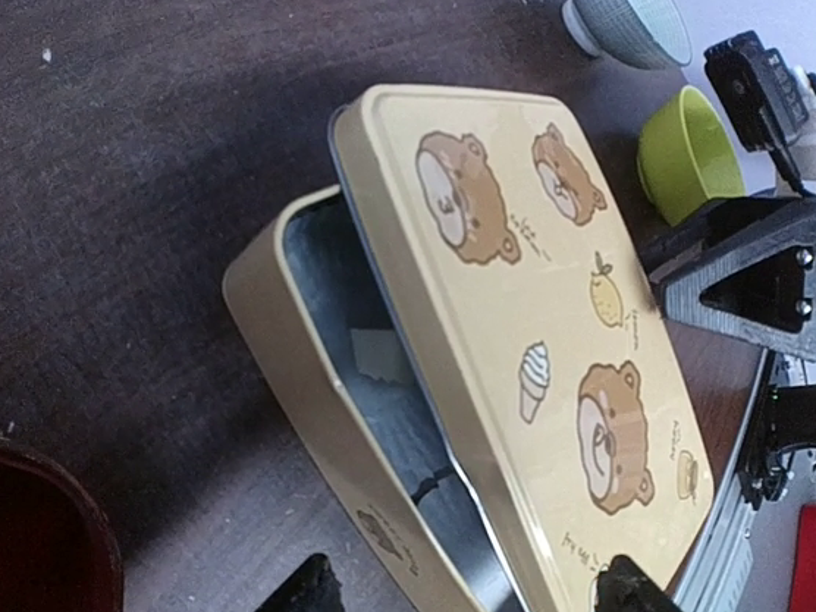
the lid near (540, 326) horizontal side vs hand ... Right
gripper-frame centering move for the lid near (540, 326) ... Right 1.9 cm; up 3.1 cm
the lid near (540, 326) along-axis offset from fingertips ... 5.9 cm
